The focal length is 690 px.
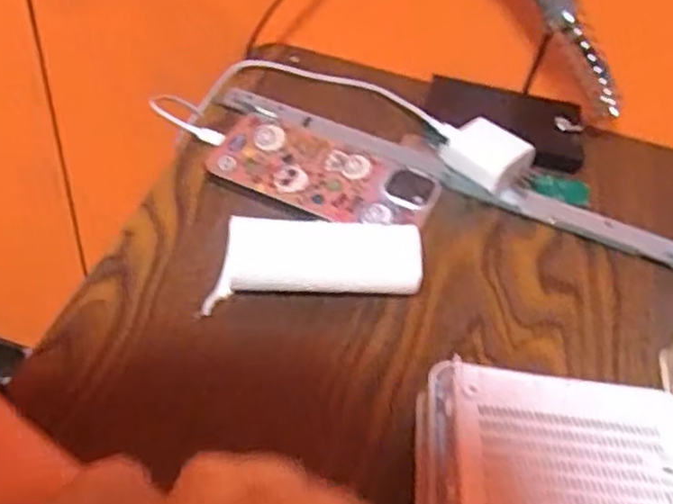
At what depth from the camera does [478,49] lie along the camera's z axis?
0.611 meters

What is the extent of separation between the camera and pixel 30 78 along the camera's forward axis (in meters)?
0.804

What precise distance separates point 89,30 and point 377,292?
48.1cm

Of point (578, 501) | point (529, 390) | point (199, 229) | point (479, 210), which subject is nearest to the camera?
point (578, 501)

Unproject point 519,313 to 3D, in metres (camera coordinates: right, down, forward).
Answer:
(0.105, 0.036, 0.404)

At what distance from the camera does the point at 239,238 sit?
0.386m

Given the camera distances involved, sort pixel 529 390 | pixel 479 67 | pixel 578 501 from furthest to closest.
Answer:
pixel 479 67 → pixel 529 390 → pixel 578 501

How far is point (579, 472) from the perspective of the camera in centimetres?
31.3

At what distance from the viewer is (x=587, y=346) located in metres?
0.395

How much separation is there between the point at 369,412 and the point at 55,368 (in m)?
0.158

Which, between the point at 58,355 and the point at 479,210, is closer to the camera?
the point at 58,355

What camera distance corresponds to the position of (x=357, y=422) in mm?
348

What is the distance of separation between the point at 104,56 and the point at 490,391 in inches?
23.23

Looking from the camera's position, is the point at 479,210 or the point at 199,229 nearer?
the point at 199,229

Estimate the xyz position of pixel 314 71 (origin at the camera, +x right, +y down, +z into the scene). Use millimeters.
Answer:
(-17, -139, 533)

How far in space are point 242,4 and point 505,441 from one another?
0.472 meters

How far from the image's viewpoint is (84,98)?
81.7 centimetres

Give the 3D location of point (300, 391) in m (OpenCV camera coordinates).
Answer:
(-0.019, 0.071, 0.354)

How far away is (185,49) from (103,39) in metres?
0.086

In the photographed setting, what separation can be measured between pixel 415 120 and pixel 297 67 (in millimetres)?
109

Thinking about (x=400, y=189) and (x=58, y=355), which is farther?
(x=400, y=189)

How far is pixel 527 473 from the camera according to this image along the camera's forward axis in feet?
1.016

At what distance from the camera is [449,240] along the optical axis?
1.419ft
